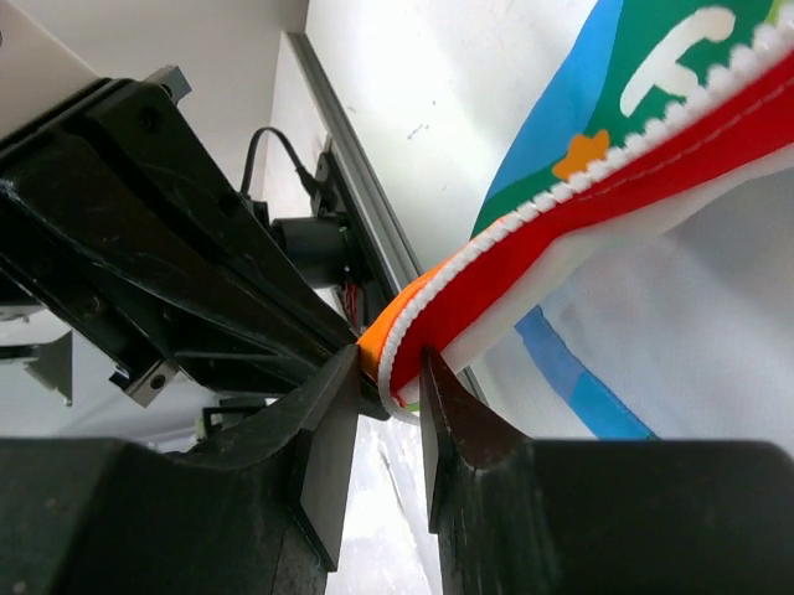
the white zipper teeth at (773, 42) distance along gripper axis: 2.0 cm
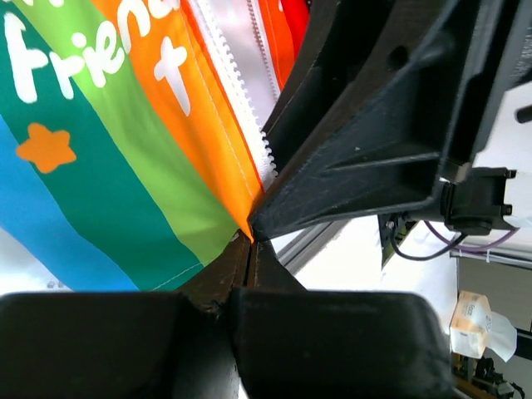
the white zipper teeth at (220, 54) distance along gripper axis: 3.3 cm
